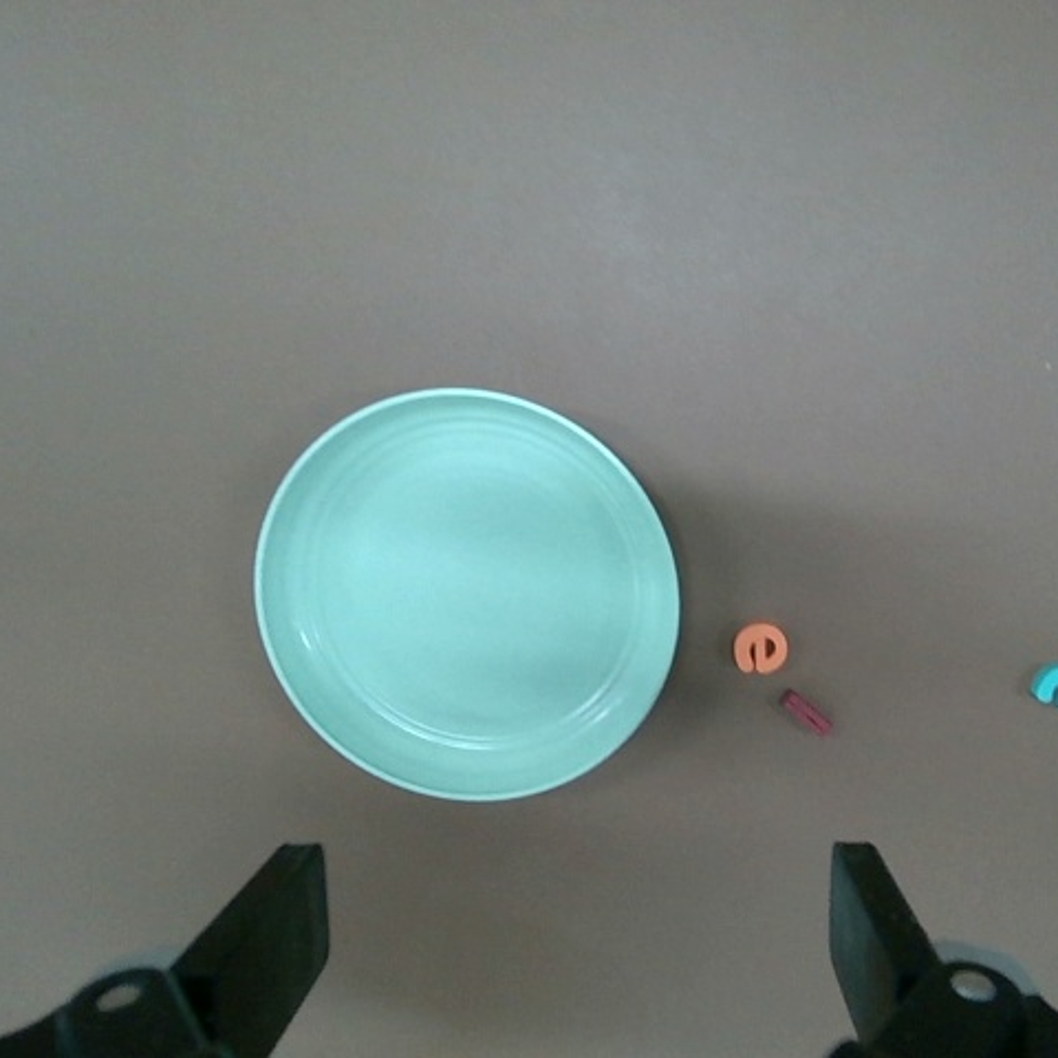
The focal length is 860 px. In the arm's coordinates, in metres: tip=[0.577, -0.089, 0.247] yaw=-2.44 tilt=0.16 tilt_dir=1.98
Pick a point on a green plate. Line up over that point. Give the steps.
Green plate: pixel (468, 574)
Going straight down, the gripper lands at: (636, 547)
Gap right in the picture ≈ -0.083 m
Gap up in the picture ≈ -0.014 m
Picture right, in the arm's axes = (cos(yaw), sin(yaw)) = (cos(-2.44), sin(-2.44)) = (-0.764, -0.645)
Picture up, in the arm's axes = (-sin(yaw), cos(yaw)) = (0.645, -0.764)
Move = gap right × picture right + gap up × picture up = -0.083 × (-0.764, -0.645) + (-0.014) × (0.645, -0.764) = (0.054, 0.064) m
Goal = tip + move = (0.577, -0.089) + (0.054, 0.064) = (0.631, -0.025) m
Distance to move = √(0.054² + 0.064²) = 0.084 m
Already lined up (within 0.02 m)? 0.084 ≥ 0.02, so no
